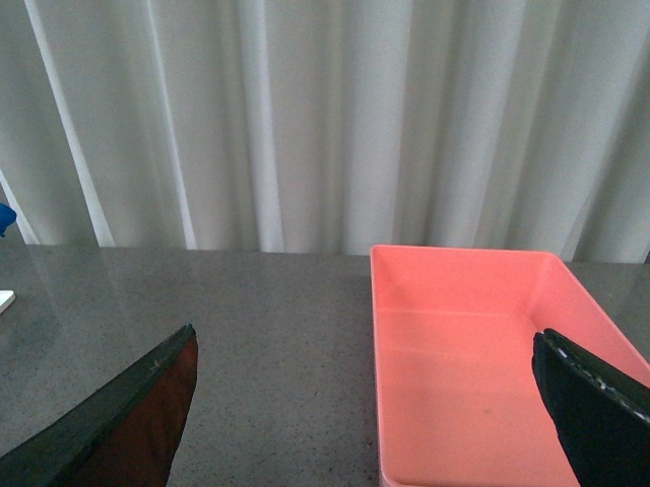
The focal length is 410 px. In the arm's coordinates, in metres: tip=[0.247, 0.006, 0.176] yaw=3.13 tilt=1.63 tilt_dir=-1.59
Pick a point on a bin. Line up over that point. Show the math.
Bin: at (477, 376)
Spot straight below the gripper: below the picture
Gap right in the picture ≈ 0.164 m
Gap up in the picture ≈ 0.272 m
Picture right, in the arm's axes = (cos(yaw), sin(yaw)) = (cos(3.13), sin(3.13)) = (-1.000, 0.012)
Picture up, in the arm's axes = (-sin(yaw), cos(yaw)) = (-0.012, -1.000)
Move = gap right · picture right + gap up · picture up = 0.164 · (-1.000, 0.012) + 0.272 · (-0.012, -1.000) = (-0.167, -0.270) m
New position = tip + move = (0.247, 0.006) + (-0.167, -0.270) = (0.080, -0.264) m
Length of the move = √((-0.167)² + (-0.270)²) = 0.317 m
Already lined up (within 0.02 m)? 0.317 ≥ 0.02, so no
